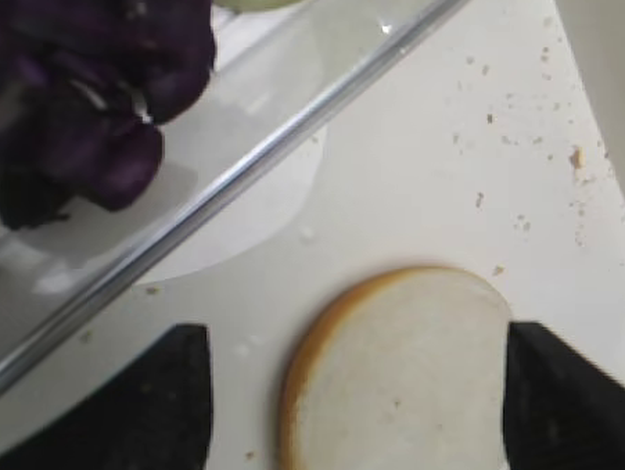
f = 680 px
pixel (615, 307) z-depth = 28 cm
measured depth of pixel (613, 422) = 8 cm
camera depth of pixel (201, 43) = 14 cm
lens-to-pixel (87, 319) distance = 17 cm
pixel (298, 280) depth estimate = 19 cm
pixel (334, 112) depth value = 19 cm
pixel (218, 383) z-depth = 19 cm
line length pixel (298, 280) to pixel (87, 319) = 6 cm
